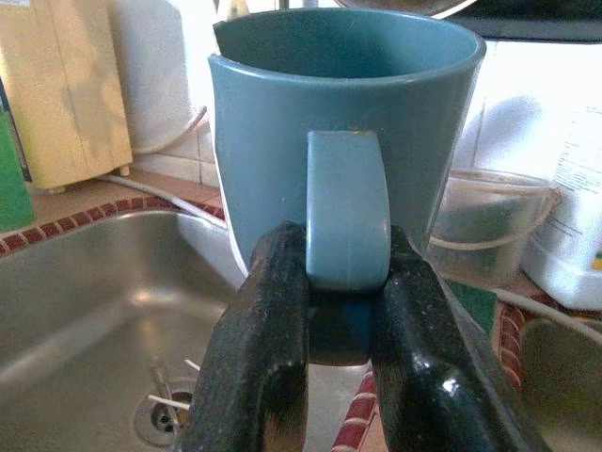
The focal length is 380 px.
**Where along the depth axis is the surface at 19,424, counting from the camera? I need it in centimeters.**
38.3

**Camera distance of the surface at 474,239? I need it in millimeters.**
312

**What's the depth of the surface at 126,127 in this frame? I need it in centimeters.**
58.5

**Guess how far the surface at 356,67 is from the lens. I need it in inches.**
6.3

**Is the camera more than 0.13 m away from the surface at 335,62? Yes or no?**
Yes

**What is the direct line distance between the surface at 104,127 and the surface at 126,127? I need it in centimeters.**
4.2

